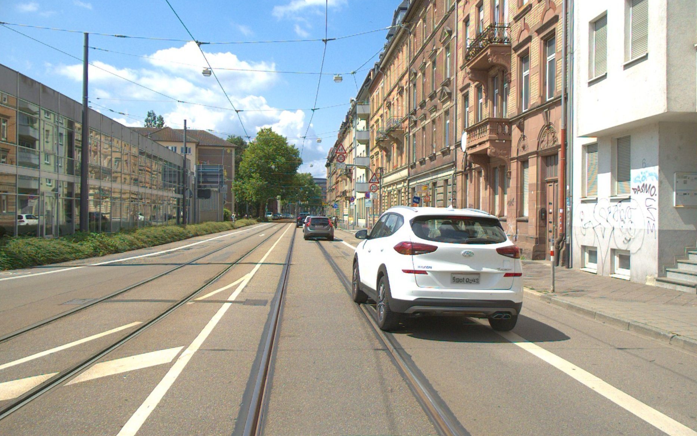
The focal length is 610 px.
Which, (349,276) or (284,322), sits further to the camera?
(349,276)

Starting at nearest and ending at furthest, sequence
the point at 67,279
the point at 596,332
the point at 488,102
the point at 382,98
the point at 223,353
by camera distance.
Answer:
the point at 223,353 < the point at 596,332 < the point at 67,279 < the point at 488,102 < the point at 382,98

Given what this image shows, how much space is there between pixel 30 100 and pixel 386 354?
85.0 ft

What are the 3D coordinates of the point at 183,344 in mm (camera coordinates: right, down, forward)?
(-1907, 1397, 7024)

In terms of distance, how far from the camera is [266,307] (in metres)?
9.96

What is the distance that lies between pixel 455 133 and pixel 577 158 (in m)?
13.4

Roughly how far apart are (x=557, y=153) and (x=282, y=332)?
45.0 ft

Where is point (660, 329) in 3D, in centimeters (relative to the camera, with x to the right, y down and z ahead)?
(424, 145, 822)

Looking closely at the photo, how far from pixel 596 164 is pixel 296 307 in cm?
1021

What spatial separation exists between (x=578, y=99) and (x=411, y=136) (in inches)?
1010

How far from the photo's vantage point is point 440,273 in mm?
7147

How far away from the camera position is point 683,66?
11870mm

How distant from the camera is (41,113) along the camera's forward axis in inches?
1111

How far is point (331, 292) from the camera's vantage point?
39.6 ft

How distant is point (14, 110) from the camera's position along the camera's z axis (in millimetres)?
25678

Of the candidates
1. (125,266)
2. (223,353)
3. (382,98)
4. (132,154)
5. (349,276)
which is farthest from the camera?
(382,98)

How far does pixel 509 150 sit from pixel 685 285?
10.9 meters

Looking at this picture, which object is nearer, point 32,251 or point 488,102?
point 32,251

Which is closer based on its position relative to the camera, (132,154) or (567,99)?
(567,99)

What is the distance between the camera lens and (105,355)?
20.8 feet

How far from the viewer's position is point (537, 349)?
282 inches

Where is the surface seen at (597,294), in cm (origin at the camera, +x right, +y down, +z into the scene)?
(493, 145, 1194)

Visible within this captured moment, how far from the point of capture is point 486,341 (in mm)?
7550
